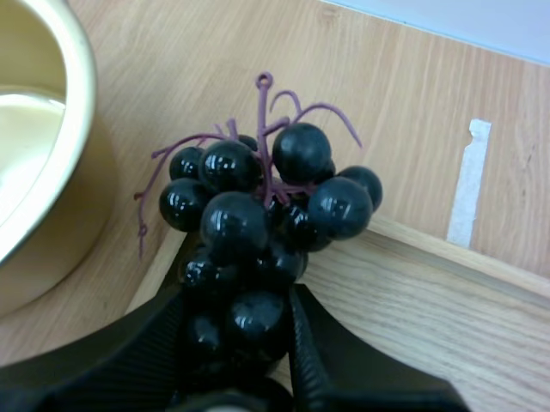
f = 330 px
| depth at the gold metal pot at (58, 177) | 9.9 cm |
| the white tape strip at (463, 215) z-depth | 17.6 cm |
